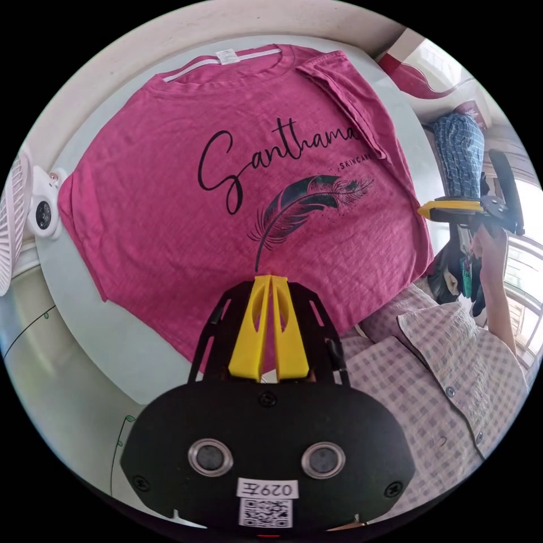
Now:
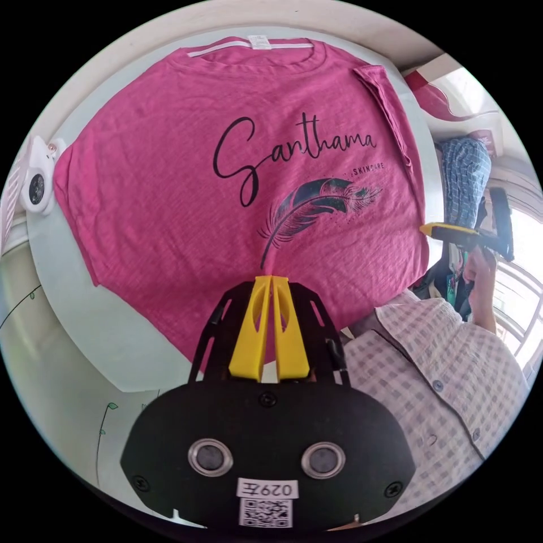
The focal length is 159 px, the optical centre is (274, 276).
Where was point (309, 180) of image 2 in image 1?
[294, 180]
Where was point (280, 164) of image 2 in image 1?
[261, 171]
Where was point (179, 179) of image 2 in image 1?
[170, 196]
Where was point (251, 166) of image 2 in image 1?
[233, 176]
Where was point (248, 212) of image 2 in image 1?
[236, 219]
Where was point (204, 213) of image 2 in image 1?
[195, 225]
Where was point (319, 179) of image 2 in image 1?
[305, 178]
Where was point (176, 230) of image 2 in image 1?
[172, 244]
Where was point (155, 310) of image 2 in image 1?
[161, 321]
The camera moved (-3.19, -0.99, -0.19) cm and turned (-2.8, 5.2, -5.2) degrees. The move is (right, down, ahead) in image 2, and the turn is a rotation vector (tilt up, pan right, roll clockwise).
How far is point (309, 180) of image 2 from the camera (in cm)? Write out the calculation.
Same point in image 1: (294, 180)
Lens distortion: too large to triangulate
Estimated depth ≈ 22.8 cm
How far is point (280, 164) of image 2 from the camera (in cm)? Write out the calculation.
Same point in image 1: (261, 171)
Lens distortion: too large to triangulate
Estimated depth ≈ 20.9 cm
